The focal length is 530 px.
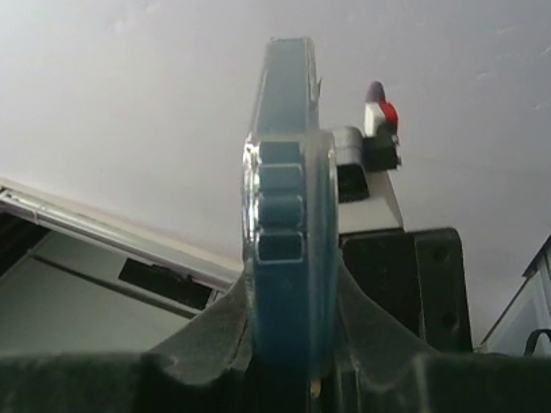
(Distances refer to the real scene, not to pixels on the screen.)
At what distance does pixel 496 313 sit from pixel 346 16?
0.552 m

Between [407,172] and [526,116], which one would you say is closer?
[526,116]

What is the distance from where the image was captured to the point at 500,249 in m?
0.808

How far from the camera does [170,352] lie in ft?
0.258

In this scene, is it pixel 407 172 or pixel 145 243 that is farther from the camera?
pixel 145 243

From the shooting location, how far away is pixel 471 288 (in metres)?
0.866

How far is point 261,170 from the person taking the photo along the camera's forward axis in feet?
0.253

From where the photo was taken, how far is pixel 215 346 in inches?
3.24

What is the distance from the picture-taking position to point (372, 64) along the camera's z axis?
0.705 meters

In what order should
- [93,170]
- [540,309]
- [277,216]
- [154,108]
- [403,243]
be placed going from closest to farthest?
[277,216] < [403,243] < [540,309] < [154,108] < [93,170]

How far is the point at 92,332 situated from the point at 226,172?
2.801m

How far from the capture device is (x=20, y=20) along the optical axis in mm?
828

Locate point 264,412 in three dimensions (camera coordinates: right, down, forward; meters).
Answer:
(-0.002, 0.033, 0.086)

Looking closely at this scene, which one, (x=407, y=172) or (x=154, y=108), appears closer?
(x=407, y=172)

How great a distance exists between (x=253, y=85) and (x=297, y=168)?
0.720 m

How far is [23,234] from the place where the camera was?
11.694 feet

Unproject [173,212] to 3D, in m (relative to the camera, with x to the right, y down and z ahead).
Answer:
(-0.181, 0.010, 0.959)

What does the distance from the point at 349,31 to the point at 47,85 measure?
0.510 meters

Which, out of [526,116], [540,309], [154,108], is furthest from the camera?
[154,108]

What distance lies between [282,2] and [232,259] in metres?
0.472

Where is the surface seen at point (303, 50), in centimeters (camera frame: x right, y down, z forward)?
(0.6, -3.4, 11.5)

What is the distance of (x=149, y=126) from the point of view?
0.868m

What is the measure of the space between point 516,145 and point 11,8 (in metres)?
0.778
